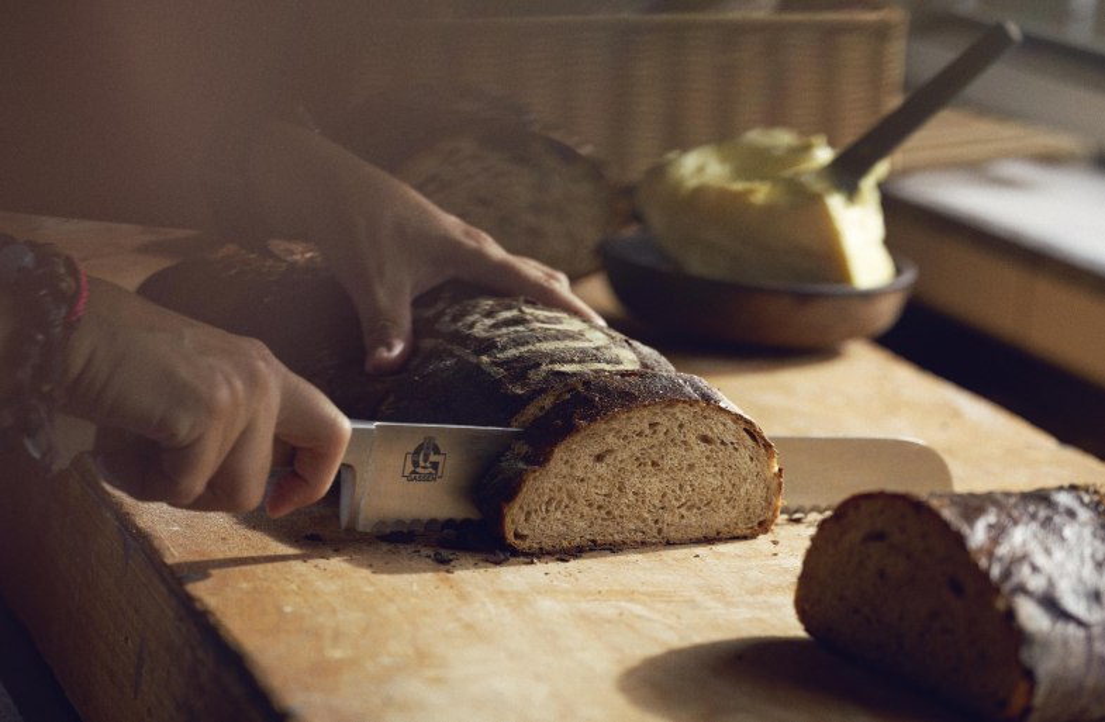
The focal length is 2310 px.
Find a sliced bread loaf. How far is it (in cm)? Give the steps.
Position in the image: (525, 379)
Opposite edges: (165, 272), (779, 503)
Apparent size = √((779 − 165)² + (503 − 272)²) = 656 px
True size ≈ 26.9 cm
Distance from the camera = focal length × true size ÷ apparent size = 2310 × 26.9 ÷ 656 = 94.7 cm
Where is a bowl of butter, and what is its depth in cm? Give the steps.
Position in the image: (758, 247)
Opposite edges: (608, 238), (915, 266)
Apparent size = √((915 − 608)² + (266 − 238)²) = 308 px
True size ≈ 15.8 cm
Distance from the camera = focal length × true size ÷ apparent size = 2310 × 15.8 ÷ 308 = 118.5 cm
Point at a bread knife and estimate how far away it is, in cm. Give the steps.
Position in the image: (465, 455)
Opposite edges: (342, 476), (946, 467)
Apparent size = √((946 − 342)² + (476 − 467)²) = 604 px
True size ≈ 24.3 cm
Distance from the camera = focal length × true size ÷ apparent size = 2310 × 24.3 ÷ 604 = 92.9 cm
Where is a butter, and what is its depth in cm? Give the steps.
Position in the image: (765, 213)
Opposite edges: (638, 187), (883, 235)
Apparent size = √((883 − 638)² + (235 − 187)²) = 250 px
True size ≈ 12.8 cm
Distance from the camera = focal length × true size ÷ apparent size = 2310 × 12.8 ÷ 250 = 118.3 cm
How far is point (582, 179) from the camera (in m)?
1.237
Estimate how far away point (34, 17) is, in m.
0.986
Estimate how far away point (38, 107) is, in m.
0.990
